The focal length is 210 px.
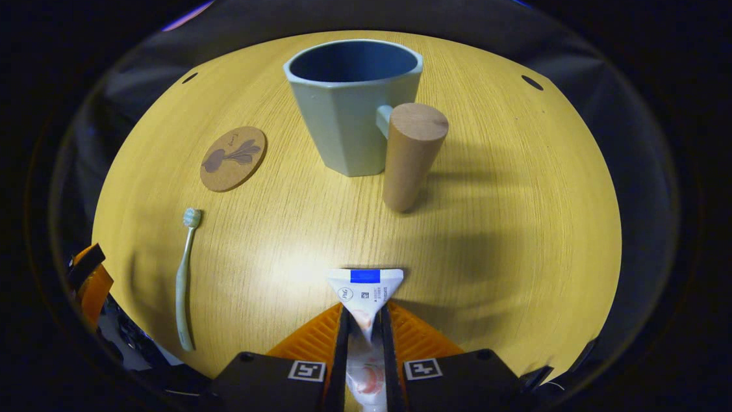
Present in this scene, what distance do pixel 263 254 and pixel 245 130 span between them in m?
0.15

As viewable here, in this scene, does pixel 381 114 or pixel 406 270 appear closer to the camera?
pixel 381 114

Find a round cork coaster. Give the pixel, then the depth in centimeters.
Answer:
(232, 158), 17.4 centimeters

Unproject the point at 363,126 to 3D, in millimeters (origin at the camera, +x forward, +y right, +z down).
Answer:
(108, -1, -50)

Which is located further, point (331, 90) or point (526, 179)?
point (526, 179)

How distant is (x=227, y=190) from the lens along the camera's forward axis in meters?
0.17

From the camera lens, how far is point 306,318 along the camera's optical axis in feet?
0.43

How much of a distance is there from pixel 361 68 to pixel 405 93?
6.7 cm

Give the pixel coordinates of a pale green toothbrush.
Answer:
(184,271)

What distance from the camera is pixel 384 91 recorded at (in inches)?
3.31

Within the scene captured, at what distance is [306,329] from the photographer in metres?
0.09

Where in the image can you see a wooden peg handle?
(410, 155)

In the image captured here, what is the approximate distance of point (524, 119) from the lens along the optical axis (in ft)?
0.63

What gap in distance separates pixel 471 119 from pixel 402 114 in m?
0.17

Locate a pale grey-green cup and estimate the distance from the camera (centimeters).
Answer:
(351, 115), 9.8 centimeters

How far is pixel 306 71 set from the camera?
3.99 inches

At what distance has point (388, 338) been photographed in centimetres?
8.6

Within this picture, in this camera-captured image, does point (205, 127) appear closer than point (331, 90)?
No

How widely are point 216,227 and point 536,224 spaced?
0.986 feet

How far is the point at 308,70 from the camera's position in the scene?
102mm

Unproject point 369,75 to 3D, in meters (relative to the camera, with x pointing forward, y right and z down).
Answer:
(0.131, 0.003, -0.115)

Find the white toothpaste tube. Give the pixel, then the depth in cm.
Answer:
(365, 292), 12.4 cm
